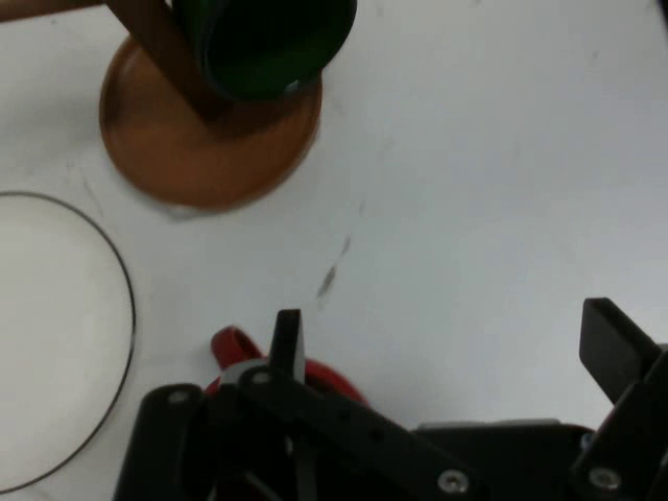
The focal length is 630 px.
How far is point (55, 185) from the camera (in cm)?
43.1
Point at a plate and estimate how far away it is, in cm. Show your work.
Pixel: (52, 344)
Edge pixels: (67, 205), (67, 460)
Size in the image = 460 - 205 = 255 px
True size ~ 16.2 cm
Depth = focal length * true size / size in the image = 630 * 16.2 / 255 = 40.0 cm
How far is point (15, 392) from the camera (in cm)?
39.3
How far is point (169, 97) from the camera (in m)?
0.42
